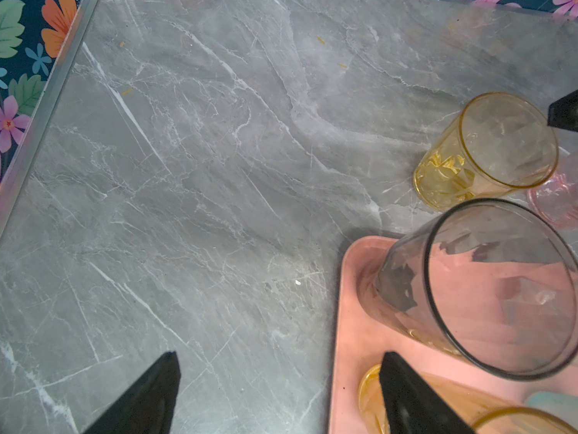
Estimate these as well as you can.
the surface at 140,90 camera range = 12.2 inches
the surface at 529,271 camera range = 6.0 inches
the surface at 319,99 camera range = 12.8 inches
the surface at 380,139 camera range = 12.4 inches
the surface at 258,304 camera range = 10.1 inches
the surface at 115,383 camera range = 9.0 inches
